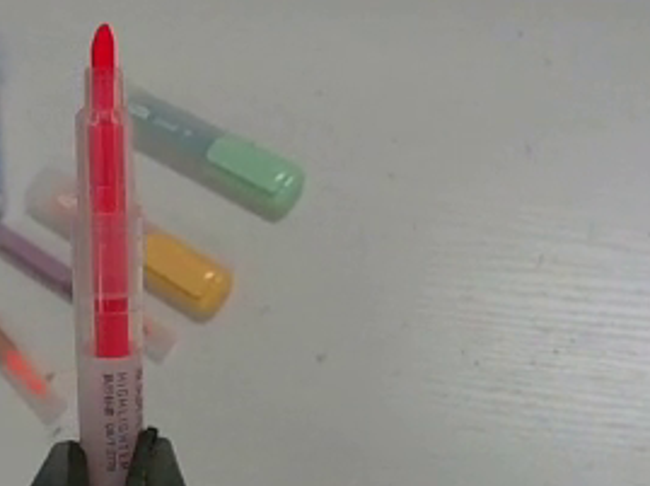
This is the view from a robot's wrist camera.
Is point x=508, y=184 more distant from the camera than 80cm? True or false? -> False.
the depth at point x=370, y=267? -> 43.7cm.
How far is point x=242, y=184 located from point x=544, y=64? -> 14.6cm.
